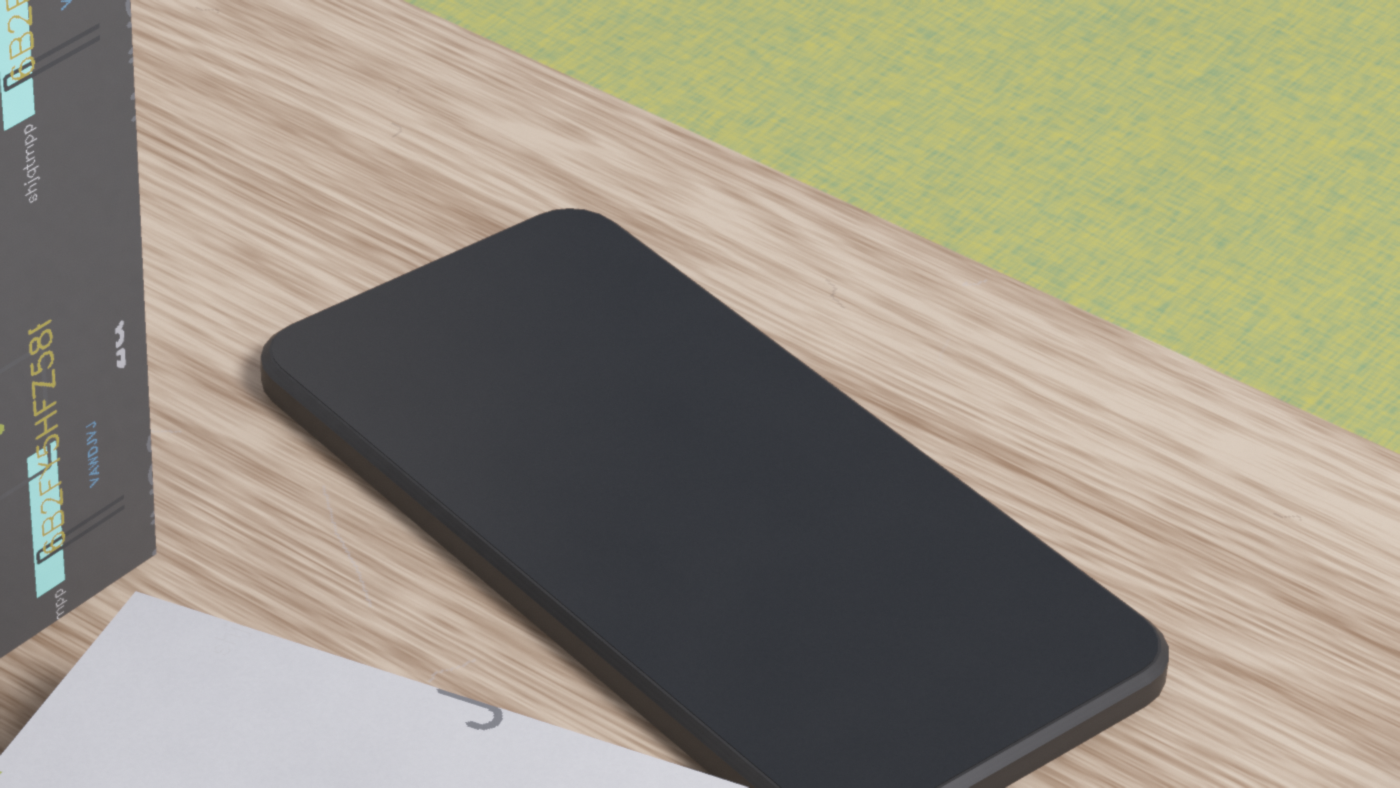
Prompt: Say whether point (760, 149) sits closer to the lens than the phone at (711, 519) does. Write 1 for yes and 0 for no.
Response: 0

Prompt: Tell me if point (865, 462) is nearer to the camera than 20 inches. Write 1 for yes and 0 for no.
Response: 0

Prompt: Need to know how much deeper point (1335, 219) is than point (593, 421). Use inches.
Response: That's about 67.0 inches.

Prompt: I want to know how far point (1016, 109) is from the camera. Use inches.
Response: Depth: 98.6 inches.

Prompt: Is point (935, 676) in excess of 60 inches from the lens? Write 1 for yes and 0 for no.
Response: 0

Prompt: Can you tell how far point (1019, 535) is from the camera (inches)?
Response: 27.9 inches from the camera.

